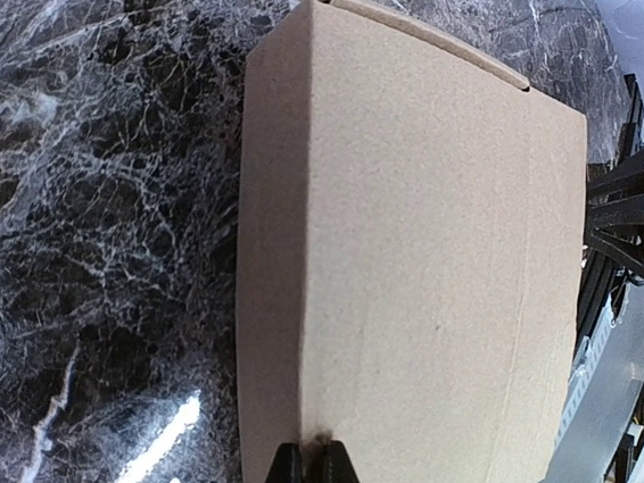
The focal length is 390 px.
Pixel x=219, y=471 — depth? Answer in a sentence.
The camera is 0.124 metres from pixel x=219, y=471.
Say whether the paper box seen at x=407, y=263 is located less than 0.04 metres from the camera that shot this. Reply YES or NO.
NO
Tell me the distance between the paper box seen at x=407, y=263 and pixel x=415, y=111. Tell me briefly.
Approximately 0.038 metres.
